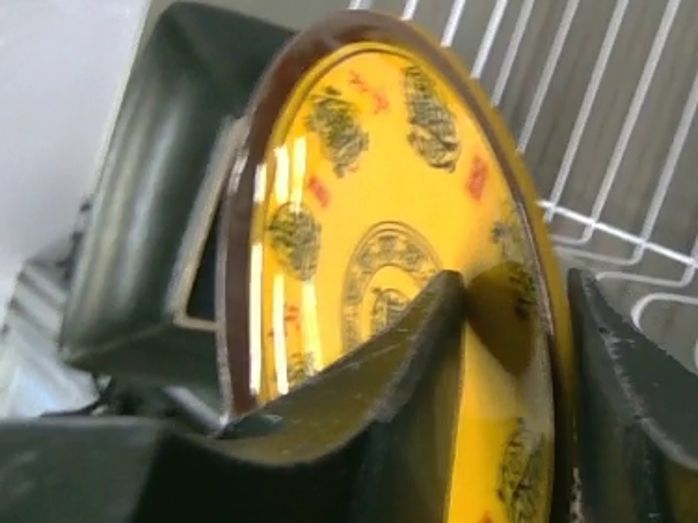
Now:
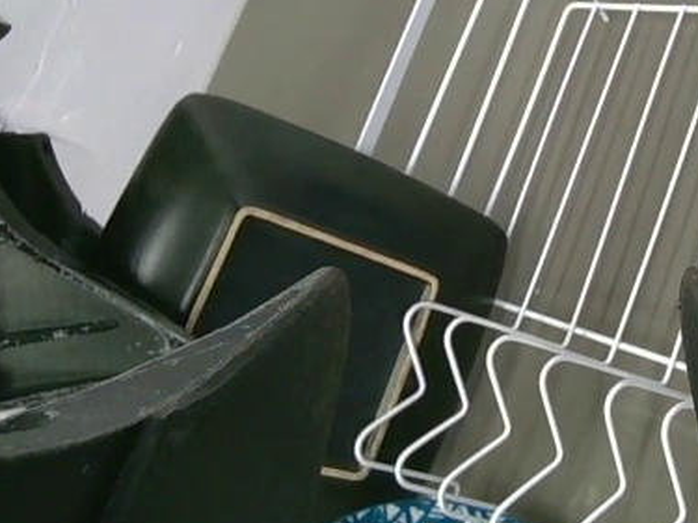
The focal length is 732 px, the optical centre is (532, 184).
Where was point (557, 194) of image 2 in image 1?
[538, 72]
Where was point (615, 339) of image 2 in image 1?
[592, 218]
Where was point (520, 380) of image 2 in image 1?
hidden
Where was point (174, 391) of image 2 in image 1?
on the gripper
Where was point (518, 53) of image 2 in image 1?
out of view
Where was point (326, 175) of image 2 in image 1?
hidden
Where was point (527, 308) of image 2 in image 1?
hidden
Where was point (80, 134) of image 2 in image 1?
out of view
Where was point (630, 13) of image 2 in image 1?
out of view
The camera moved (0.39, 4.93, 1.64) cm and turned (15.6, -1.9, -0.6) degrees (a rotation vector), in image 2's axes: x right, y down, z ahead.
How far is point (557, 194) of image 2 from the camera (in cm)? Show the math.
Same point in image 1: (538, 72)
Lens distortion: small
Corrected for the turn = (538, 72) rotated by (-15.6, 1.9, 0.6) degrees = (562, 273)
Disparity in y = 273 - 194 = 79 px
Pixels from centre = 273 - 184 = 89 px
Depth = (focal length * move down - pixels from centre * move ahead) / disparity = (732 * 4.93 - 89 * 1.64) / 79 = (3608.76 - 145.96) / 79 = 3462.8 / 79 = 43.8 cm
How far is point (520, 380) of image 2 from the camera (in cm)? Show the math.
Same point in image 1: hidden, so can't triangulate
Estimated depth: about 40.6 cm
